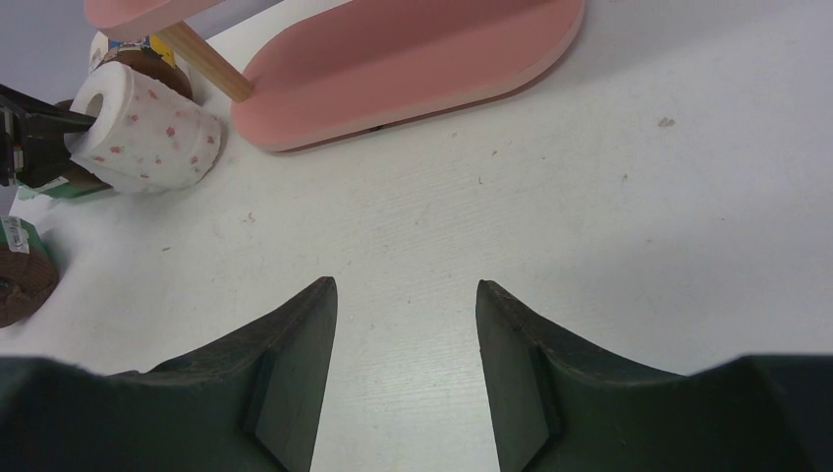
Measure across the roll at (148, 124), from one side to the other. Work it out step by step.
Real span ≈ 13.4 cm
Edge pixels: (111, 185), (170, 88)
Span in the image = √((170 − 111)² + (185 − 88)²) = 114 px
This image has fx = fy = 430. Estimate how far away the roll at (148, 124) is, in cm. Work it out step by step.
Depth = focal length × real span ÷ span in the image = 430 × 13.4 ÷ 114 = 50.5 cm
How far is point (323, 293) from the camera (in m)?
0.125
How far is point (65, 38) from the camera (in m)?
0.633
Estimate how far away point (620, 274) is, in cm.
29.1
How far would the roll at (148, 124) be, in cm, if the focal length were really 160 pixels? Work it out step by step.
Depth = focal length × real span ÷ span in the image = 160 × 13.4 ÷ 114 = 18.8 cm
